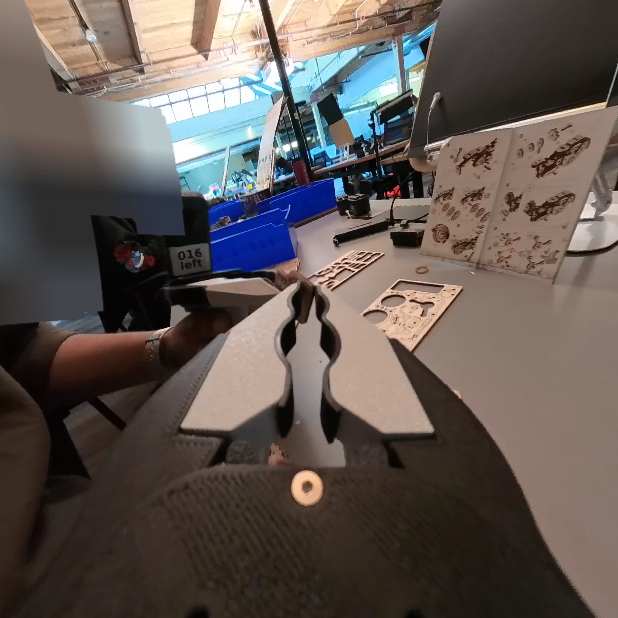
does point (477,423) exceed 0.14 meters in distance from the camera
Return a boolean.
False

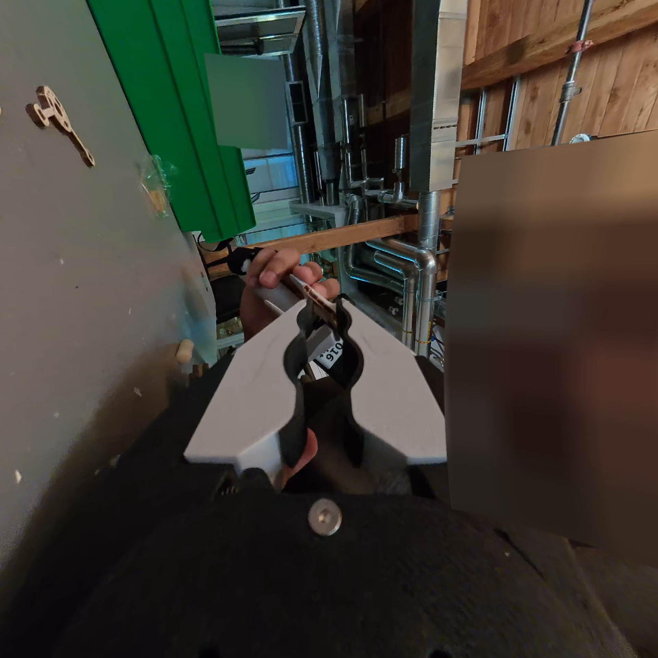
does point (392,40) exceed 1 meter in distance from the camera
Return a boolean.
True

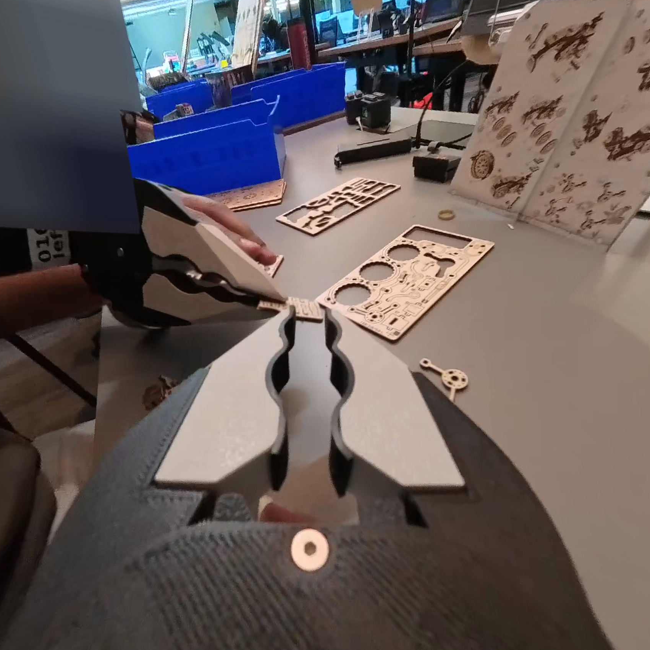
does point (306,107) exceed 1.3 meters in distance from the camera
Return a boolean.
False

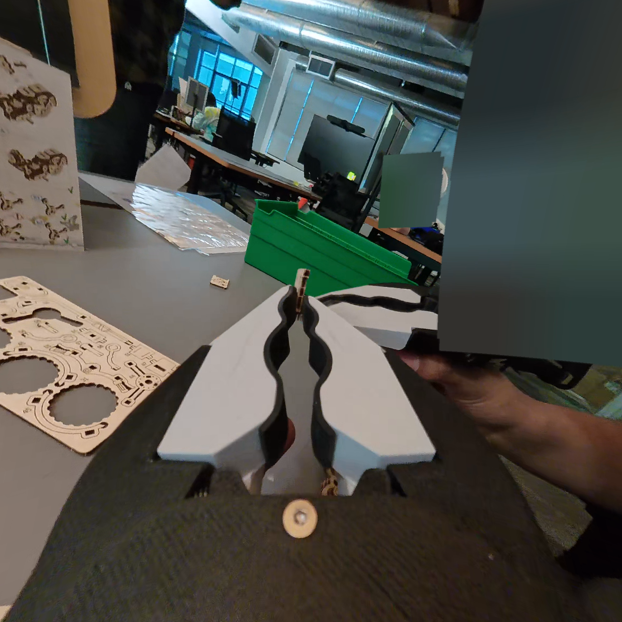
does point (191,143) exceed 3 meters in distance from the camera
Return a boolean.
False

